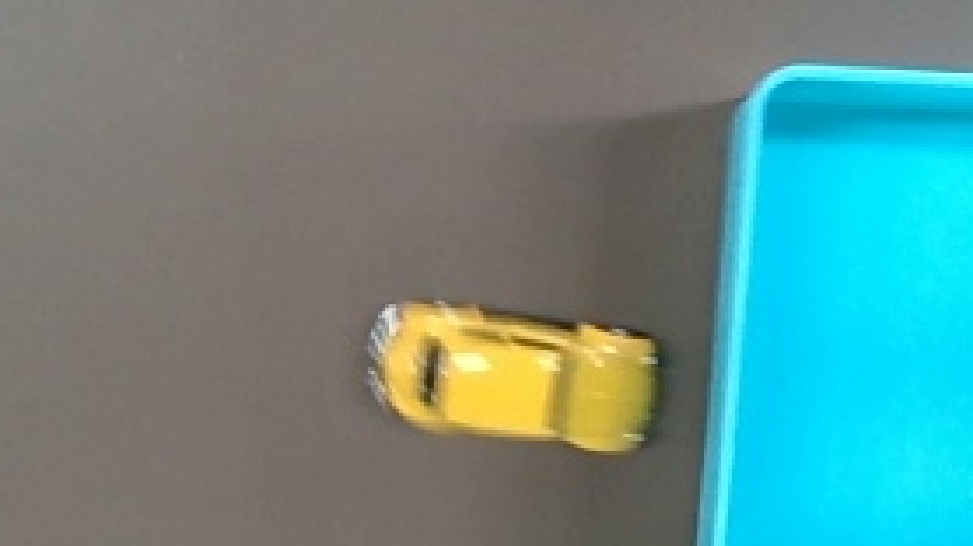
> To push the bin seen at (715,523) off the farther of the photo's left and right edges, which side of it do I poke, left or right?
Right.
> Moving sideways, through which edge could the bin seen at (715,523) leave the frame only after the longer trip: right or left?
Left.
